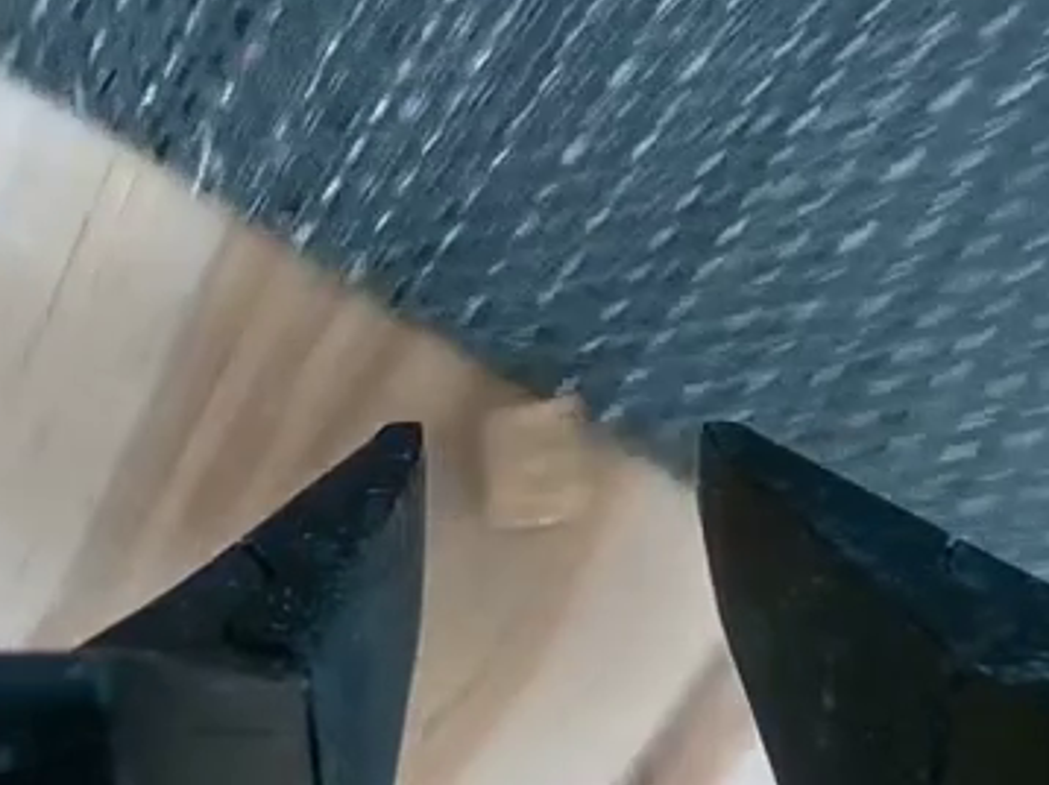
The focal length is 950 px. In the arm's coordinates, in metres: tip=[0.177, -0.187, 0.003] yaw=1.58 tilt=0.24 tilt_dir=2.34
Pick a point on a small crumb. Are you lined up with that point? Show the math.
Small crumb: at (534, 464)
Going straight down, the gripper lands at: (525, 414)
Gap right in the picture ≈ 0.002 m
Gap up in the picture ≈ -0.007 m
Picture right, in the arm's axes = (cos(yaw), sin(yaw)) = (cos(1.58), sin(1.58)) = (-0.009, 1.000)
Picture up, in the arm's axes = (-sin(yaw), cos(yaw)) = (-1.000, -0.009)
Move = gap right × picture right + gap up × picture up = 0.002 × (-0.009, 1.000) + (-0.007) × (-1.000, -0.009) = (0.007, 0.002) m
Goal = tip + move = (0.177, -0.187) + (0.007, 0.002) = (0.184, -0.185) m
Distance to move = √(0.007² + 0.002²) = 0.007 m
Lined up (within 0.02 m)? 0.007 < 0.02, so yes
